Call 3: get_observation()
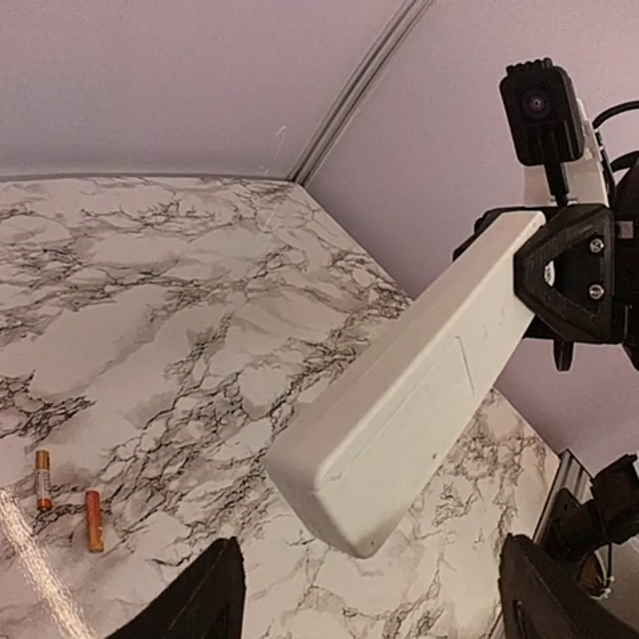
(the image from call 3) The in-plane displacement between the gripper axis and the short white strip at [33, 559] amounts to eight inches left and five inches down.
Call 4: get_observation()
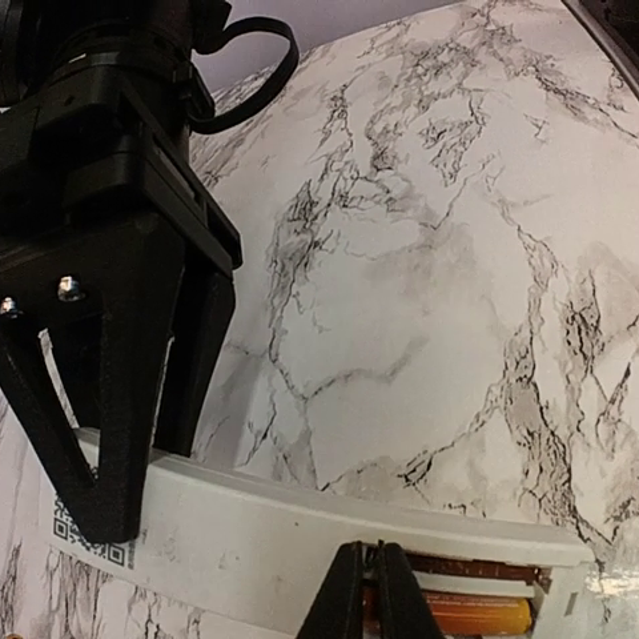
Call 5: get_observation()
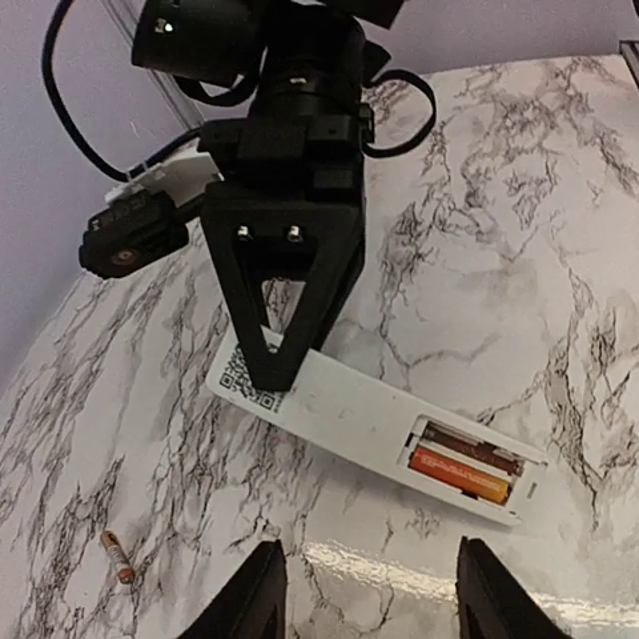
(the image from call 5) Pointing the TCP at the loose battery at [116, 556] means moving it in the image down.
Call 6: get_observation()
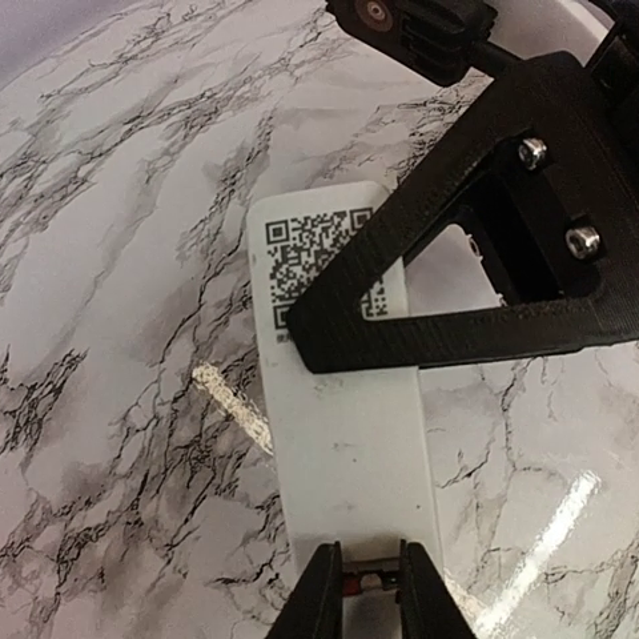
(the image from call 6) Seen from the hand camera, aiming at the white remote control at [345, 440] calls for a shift up.
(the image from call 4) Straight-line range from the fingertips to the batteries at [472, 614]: one inch.
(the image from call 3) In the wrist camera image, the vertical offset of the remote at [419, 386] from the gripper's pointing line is one inch up.
